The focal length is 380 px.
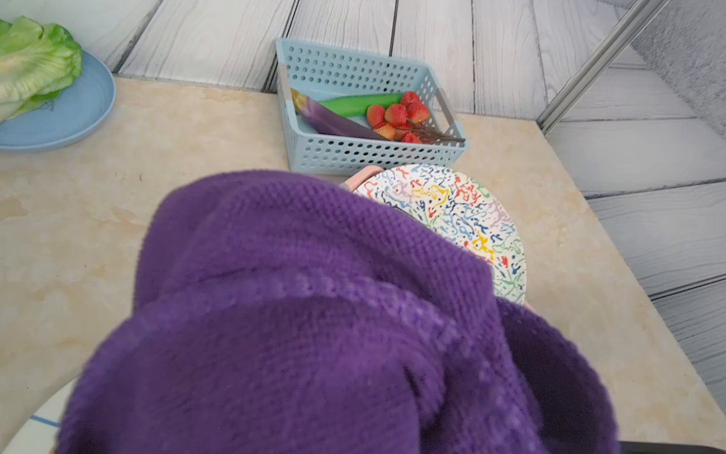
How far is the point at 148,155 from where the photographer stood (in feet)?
1.532

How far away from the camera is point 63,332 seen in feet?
1.121

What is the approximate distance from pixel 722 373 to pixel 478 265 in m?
0.846

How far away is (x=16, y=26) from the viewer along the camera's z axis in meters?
0.409

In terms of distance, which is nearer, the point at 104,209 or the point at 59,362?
the point at 59,362

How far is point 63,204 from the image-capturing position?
0.396m

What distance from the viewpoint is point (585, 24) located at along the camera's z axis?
0.751 meters

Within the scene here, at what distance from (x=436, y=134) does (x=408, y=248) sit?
0.580 m

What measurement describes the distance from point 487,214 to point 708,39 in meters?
0.563

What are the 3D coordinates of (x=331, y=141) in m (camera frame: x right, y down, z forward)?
(-0.045, -0.112, 0.516)

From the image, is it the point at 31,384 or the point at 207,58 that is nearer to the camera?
the point at 31,384

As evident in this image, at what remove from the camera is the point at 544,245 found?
26.32 inches

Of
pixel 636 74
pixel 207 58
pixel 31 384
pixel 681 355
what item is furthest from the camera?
pixel 636 74

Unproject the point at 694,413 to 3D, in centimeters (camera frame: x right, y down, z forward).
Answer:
(48.5, 25.4, 59.7)

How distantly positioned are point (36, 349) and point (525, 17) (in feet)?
2.763

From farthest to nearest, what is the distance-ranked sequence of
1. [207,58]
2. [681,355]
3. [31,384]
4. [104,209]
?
[681,355], [207,58], [104,209], [31,384]

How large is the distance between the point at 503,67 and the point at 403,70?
24.9 cm

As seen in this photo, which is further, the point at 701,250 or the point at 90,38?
the point at 701,250

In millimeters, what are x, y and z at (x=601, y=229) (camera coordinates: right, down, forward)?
(457, 2, 758)

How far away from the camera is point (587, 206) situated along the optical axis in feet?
2.585

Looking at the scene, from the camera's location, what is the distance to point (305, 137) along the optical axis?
1.604 feet

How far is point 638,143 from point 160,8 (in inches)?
34.18

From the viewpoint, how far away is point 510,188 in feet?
2.360
